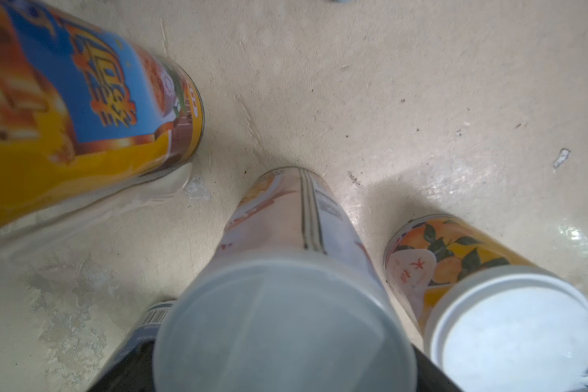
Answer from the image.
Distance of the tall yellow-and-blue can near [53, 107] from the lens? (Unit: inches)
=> 2.5
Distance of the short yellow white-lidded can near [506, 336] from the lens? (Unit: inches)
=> 4.2
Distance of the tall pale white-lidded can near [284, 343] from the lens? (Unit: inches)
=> 2.4
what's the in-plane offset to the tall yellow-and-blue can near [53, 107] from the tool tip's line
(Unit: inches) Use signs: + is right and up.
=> -2.1, +3.1
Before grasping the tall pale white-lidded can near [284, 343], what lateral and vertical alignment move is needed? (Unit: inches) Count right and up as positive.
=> +0.0, +1.3
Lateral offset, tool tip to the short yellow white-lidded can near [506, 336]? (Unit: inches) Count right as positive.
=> +3.6
